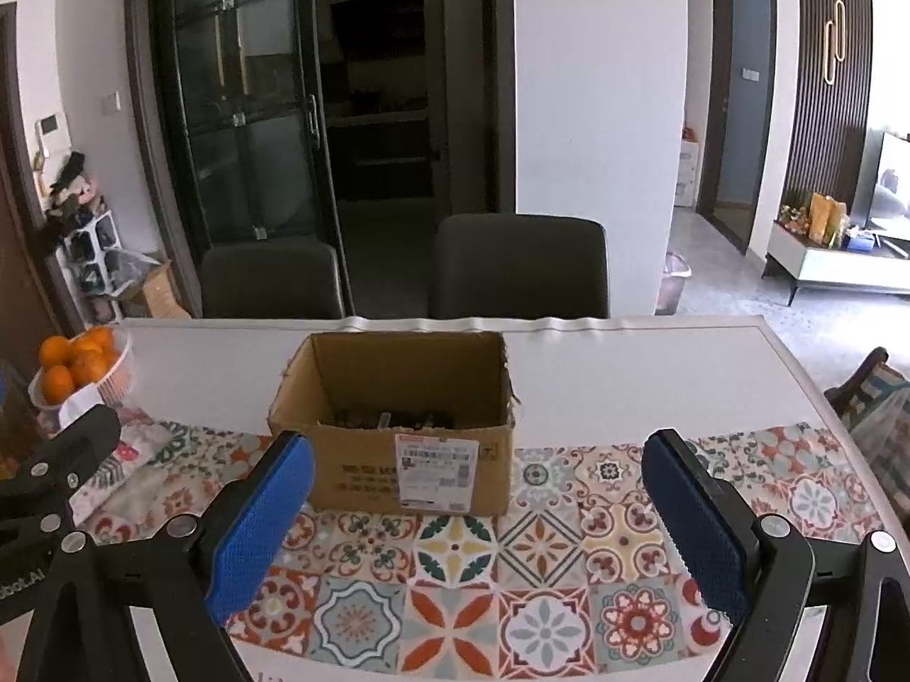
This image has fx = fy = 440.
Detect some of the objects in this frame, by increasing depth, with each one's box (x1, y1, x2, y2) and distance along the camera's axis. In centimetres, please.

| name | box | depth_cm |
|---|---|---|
| patterned table runner | [83, 423, 881, 680] | 38.3 |
| brown cardboard box | [268, 332, 514, 516] | 51.8 |
| black chair | [200, 237, 345, 319] | 83.8 |
| black chair | [429, 214, 609, 319] | 92.4 |
| brown cardboard box | [120, 263, 192, 318] | 161.1 |
| trash bin | [655, 252, 692, 315] | 193.0 |

